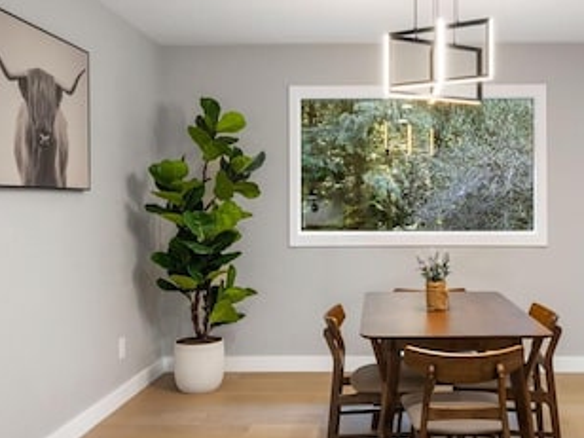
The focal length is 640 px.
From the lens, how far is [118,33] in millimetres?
4214

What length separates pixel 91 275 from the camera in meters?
3.85

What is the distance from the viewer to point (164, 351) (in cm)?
500

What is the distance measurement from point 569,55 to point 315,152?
6.77 feet

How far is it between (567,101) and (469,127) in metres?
0.76

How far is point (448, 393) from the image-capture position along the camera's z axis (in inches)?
107

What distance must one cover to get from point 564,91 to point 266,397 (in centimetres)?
308

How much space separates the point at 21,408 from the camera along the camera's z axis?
3.15 metres

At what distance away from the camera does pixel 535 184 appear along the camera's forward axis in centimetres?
466

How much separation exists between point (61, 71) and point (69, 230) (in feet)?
2.72

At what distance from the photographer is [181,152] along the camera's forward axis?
500 centimetres

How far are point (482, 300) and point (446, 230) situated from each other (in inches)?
58.7

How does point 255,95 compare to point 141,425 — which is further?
point 255,95

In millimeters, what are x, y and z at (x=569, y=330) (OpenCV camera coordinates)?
(2088, 840, 4588)

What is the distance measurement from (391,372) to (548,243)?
267 cm

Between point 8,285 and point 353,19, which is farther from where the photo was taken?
point 353,19

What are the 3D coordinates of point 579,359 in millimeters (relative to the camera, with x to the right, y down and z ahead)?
(2161, 1055, 4586)

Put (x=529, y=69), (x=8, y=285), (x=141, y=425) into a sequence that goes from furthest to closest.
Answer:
(x=529, y=69) > (x=141, y=425) > (x=8, y=285)

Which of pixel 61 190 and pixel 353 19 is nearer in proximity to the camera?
pixel 61 190

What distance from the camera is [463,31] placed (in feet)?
14.0

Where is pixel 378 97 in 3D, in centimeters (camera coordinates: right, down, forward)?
(67, -93, 482)

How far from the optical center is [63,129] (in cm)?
342

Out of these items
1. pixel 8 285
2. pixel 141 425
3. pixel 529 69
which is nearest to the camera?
pixel 8 285
